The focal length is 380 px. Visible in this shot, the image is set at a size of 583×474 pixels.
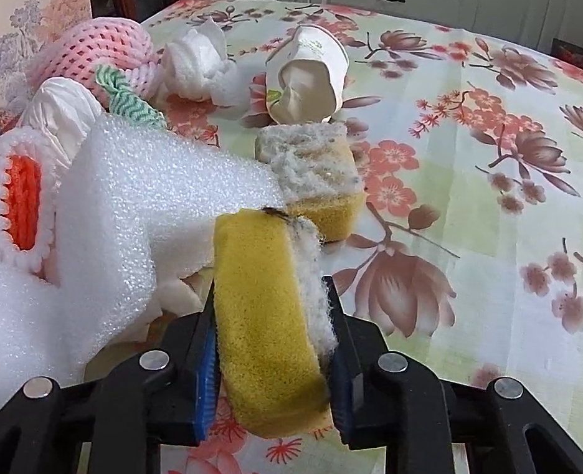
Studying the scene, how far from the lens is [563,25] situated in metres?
1.073

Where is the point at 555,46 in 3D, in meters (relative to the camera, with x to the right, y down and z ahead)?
(1.042, -0.695, 1.090)

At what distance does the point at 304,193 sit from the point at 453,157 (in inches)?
4.52

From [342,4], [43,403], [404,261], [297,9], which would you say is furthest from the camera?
[342,4]

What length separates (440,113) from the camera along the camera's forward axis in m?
0.255

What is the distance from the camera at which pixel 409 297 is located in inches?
6.73

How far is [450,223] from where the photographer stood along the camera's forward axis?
0.195 m

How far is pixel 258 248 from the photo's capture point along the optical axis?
0.345ft

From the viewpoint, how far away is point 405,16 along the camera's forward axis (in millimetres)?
1379

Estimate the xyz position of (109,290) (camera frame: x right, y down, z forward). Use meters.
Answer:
(-0.050, 0.016, 0.098)

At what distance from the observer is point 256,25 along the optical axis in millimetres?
360

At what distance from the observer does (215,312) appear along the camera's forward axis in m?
0.098

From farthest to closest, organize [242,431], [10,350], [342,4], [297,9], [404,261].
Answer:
[342,4] > [297,9] > [404,261] > [242,431] > [10,350]

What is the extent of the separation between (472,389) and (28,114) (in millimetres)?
235

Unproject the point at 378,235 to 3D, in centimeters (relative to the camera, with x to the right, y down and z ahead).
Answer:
(4.4, -0.1, 19.3)

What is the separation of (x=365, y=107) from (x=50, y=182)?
20.9 centimetres

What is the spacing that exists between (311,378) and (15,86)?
2.308ft

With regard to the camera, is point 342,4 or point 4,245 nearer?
point 4,245

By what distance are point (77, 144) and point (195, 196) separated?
0.113m

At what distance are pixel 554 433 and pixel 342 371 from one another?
0.158ft

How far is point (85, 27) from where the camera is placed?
214 millimetres

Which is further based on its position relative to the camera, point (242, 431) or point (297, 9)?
point (297, 9)

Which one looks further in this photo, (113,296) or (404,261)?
(404,261)
